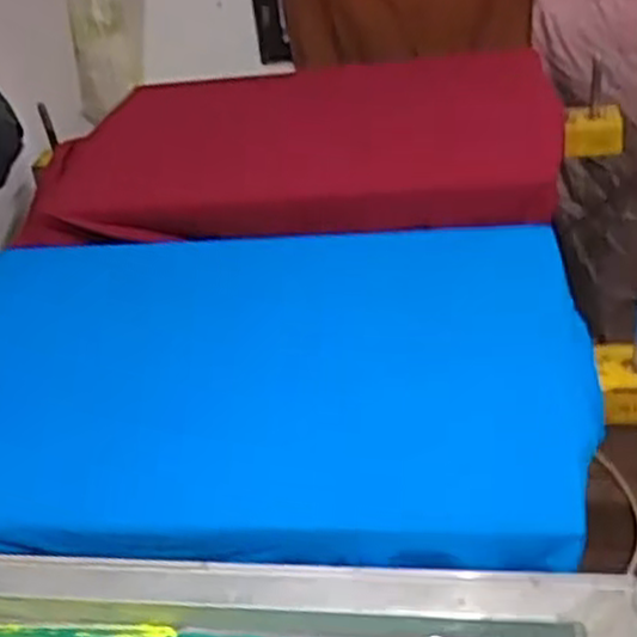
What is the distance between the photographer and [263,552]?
2.120 feet

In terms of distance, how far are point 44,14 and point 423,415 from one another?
89.8 centimetres

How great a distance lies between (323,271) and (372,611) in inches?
18.44

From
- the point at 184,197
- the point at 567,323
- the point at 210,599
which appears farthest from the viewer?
the point at 184,197

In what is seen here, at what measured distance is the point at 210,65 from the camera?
5.436ft

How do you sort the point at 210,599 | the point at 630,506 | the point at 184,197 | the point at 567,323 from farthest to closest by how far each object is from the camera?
the point at 630,506 → the point at 184,197 → the point at 567,323 → the point at 210,599

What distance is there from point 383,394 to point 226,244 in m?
0.231

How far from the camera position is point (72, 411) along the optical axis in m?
0.933

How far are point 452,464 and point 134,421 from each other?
33.9 centimetres

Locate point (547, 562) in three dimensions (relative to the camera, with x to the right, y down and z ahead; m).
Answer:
(0.157, 0.168, 0.611)

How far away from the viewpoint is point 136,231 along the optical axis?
42.45 inches

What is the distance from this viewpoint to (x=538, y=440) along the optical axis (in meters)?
0.922

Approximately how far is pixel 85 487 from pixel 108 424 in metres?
0.069

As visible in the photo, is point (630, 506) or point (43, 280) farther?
point (630, 506)

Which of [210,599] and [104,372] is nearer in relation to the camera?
[210,599]

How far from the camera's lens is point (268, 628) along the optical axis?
56.7 cm

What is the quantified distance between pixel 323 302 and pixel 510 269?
0.198m

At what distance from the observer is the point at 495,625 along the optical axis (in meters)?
0.539

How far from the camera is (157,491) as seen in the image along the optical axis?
0.917 m

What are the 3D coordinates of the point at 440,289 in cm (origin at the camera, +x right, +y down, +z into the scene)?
(12.8, -2.9, 95.3)

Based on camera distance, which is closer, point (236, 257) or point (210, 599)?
point (210, 599)

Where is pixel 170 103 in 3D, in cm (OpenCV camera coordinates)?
(-20.8, -30.0, 128.7)

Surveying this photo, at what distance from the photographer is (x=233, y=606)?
56.4cm
